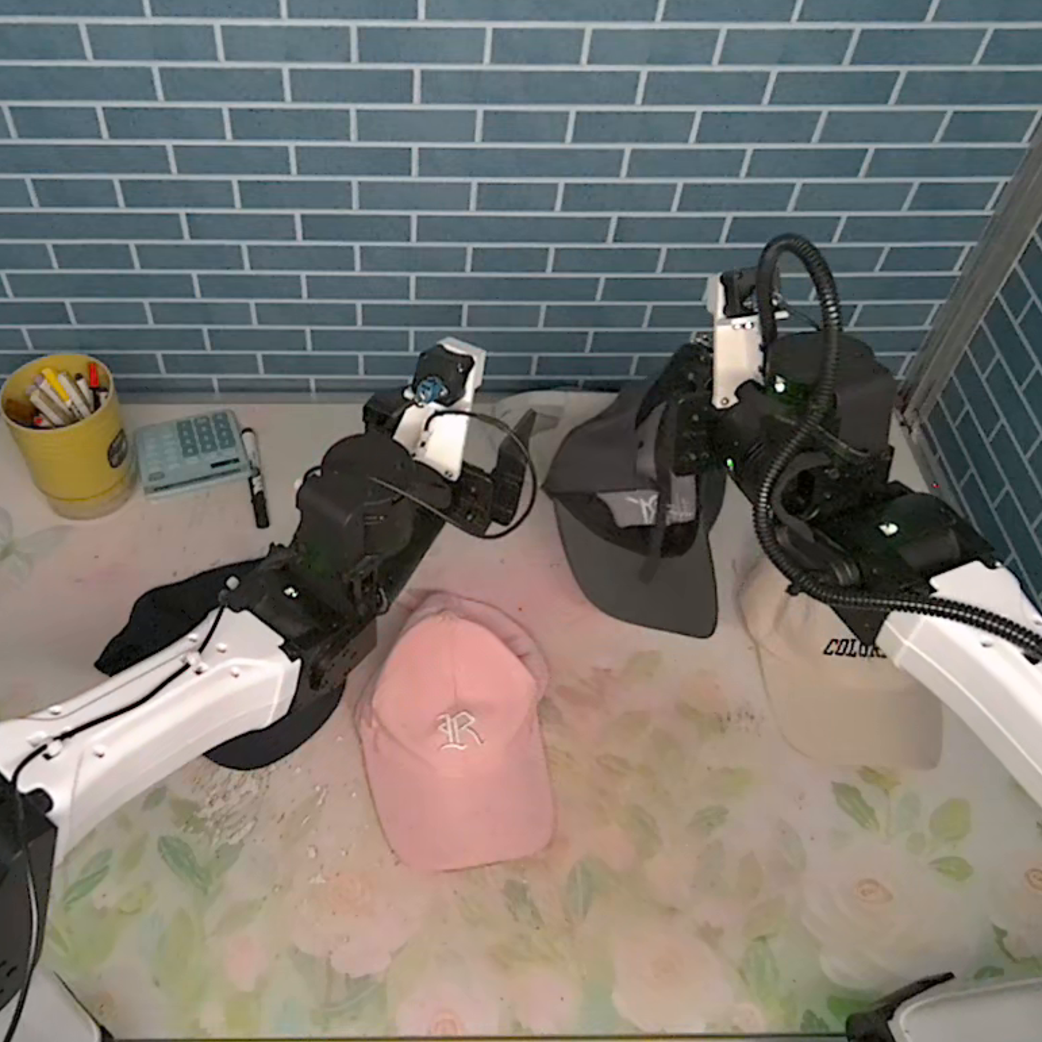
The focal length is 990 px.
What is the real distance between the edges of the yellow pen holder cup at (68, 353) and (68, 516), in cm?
17.8
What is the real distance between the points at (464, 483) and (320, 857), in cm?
39.3
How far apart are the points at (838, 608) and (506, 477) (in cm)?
23.9
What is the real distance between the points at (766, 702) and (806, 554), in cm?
46.4
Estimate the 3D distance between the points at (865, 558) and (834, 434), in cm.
7.1
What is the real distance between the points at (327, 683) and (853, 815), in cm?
56.9
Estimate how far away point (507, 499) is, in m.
0.714
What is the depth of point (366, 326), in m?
1.190
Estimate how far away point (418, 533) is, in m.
0.668
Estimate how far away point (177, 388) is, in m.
1.266
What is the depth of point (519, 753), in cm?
90.2
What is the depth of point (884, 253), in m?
1.115
